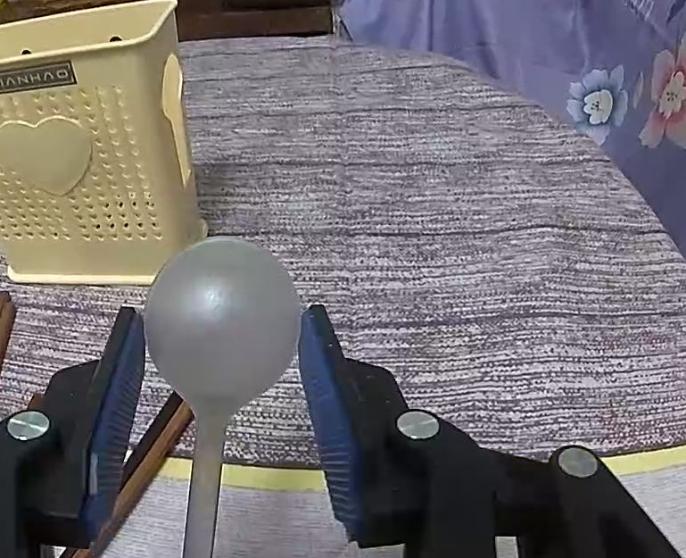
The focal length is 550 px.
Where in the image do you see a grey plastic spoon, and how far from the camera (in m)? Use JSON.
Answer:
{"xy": [221, 330], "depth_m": 0.120}

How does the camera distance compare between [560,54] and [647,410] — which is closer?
[647,410]

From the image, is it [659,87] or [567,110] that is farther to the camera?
[567,110]

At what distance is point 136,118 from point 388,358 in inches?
6.75

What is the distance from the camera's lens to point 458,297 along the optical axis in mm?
305

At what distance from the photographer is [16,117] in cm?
22.9

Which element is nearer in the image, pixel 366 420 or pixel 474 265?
pixel 366 420

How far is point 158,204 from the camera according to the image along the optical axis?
0.905ft

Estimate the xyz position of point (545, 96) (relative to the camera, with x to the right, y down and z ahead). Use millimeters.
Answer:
(325, -263, 779)

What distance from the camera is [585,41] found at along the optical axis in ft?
2.644

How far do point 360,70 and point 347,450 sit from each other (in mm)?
505

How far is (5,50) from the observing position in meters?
0.261

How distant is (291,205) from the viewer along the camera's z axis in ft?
1.221

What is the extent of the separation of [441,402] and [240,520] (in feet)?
0.348

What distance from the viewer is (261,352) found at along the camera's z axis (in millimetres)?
124

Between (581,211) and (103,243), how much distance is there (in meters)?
0.311

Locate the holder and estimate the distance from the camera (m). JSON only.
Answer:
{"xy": [70, 152], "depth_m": 0.246}

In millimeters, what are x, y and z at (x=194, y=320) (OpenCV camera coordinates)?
(-33, 10, 119)

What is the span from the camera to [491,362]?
27.1 centimetres
